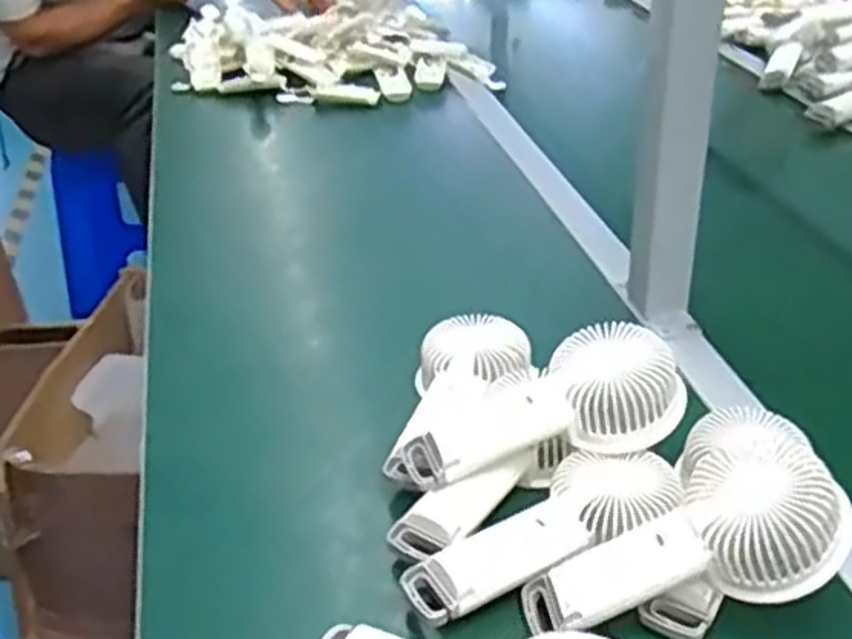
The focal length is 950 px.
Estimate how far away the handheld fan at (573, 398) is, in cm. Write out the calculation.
Endpoints: (389, 457), (687, 401)
Physical size ≈ 19.1 cm
Size in pixels = √((687 − 389)² + (457 − 401)²) = 303 px
Distance = focal length × physical size / size in pixels = 950 × 19.1 / 303 = 59.9 cm
